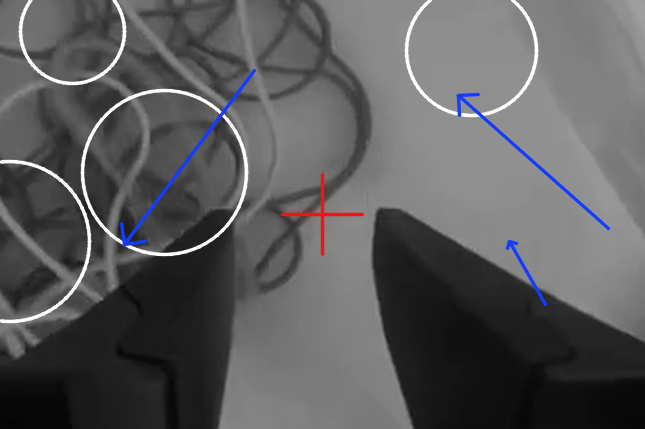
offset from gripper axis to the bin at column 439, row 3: 0.048 metres right, then 0.022 metres up
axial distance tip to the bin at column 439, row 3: 0.099 metres
